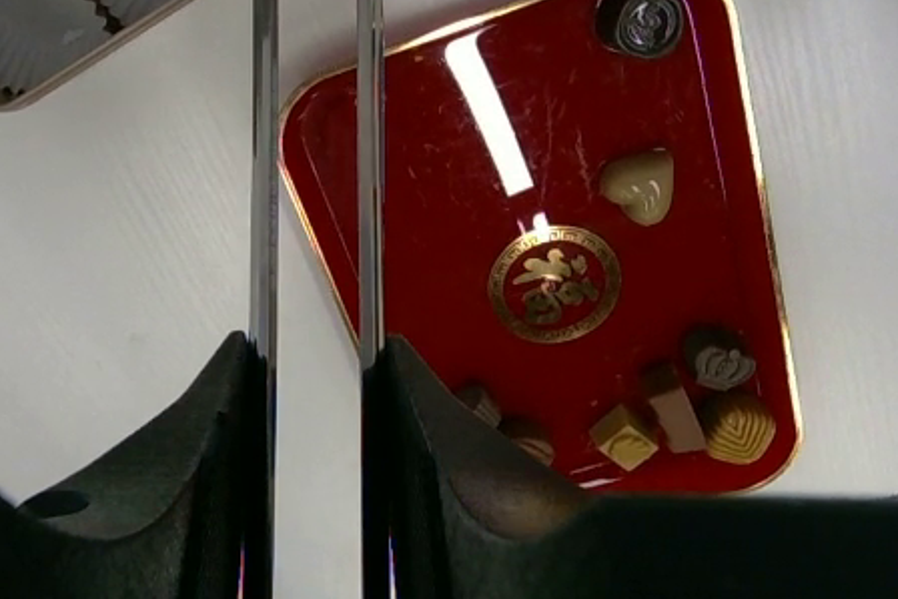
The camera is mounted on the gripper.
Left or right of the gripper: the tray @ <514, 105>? Right.
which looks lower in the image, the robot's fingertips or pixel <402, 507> Pixel <402, 507>.
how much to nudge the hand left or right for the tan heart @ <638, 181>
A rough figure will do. 12 centimeters to the right.
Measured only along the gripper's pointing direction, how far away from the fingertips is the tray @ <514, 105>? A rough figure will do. ~15 centimeters.
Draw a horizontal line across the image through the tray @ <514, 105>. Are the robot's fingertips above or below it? Below.
